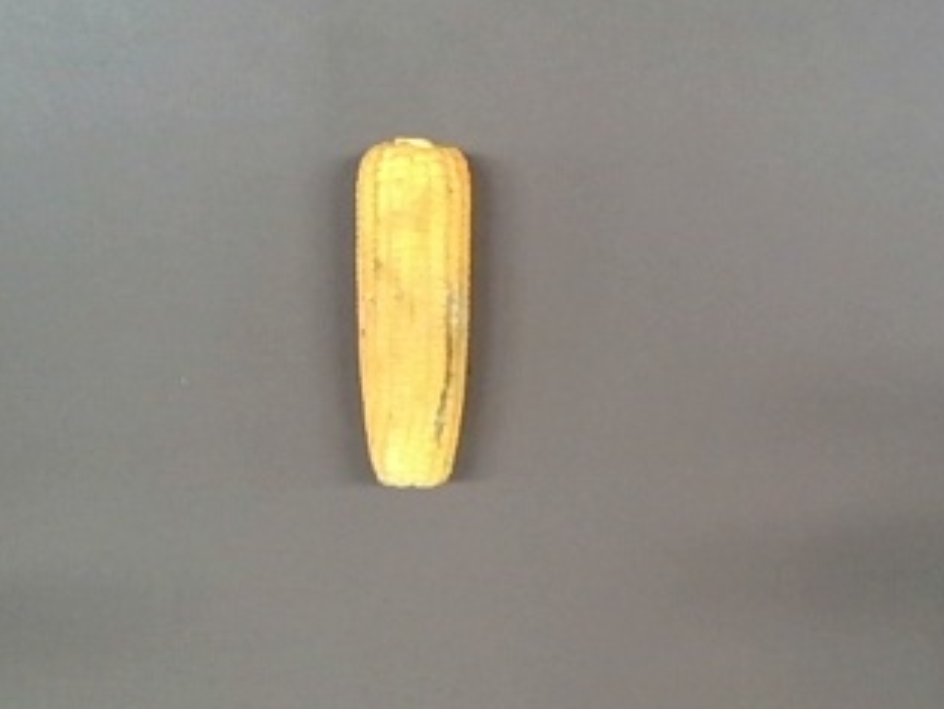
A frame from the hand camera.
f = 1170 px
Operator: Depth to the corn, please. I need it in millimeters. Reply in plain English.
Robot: Looks like 495 mm.
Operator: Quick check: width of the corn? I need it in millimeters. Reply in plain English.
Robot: About 47 mm across.
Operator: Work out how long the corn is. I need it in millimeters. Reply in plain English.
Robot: That's around 154 mm.
